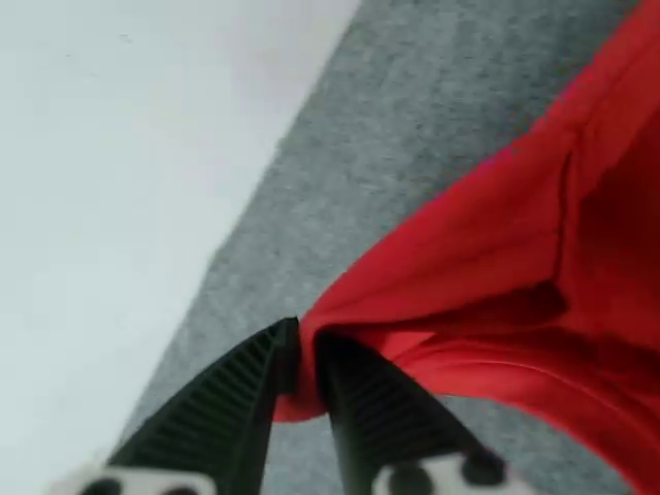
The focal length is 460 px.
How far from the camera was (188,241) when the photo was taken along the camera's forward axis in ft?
1.166

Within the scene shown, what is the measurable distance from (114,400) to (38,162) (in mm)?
241

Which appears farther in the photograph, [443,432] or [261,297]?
[261,297]

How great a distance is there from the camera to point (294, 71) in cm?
31.9

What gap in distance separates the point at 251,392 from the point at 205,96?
0.240 meters

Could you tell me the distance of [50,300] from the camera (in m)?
0.316

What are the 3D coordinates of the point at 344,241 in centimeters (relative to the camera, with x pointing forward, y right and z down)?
(29.9, 1.1, -0.4)

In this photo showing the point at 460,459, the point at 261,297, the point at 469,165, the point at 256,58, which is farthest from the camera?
the point at 261,297

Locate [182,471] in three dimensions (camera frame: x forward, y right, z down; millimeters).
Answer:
(77, -24, 37)

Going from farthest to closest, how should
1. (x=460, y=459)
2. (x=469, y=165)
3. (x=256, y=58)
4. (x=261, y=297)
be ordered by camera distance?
(x=261, y=297) > (x=256, y=58) > (x=469, y=165) > (x=460, y=459)

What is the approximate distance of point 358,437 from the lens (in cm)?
8.6

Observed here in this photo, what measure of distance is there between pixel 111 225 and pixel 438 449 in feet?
0.946

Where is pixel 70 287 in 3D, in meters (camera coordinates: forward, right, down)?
(0.320, -0.176, 0.026)

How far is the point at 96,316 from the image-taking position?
347 millimetres

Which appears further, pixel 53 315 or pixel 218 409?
pixel 53 315

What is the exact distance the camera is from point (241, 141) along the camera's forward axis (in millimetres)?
329

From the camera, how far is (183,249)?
0.357 metres

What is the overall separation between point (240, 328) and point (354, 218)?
127mm

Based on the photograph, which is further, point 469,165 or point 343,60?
point 343,60

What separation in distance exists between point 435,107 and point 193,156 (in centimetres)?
16.1

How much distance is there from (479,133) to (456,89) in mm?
31

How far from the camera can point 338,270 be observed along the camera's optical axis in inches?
11.81

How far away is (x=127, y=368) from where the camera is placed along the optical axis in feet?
1.316
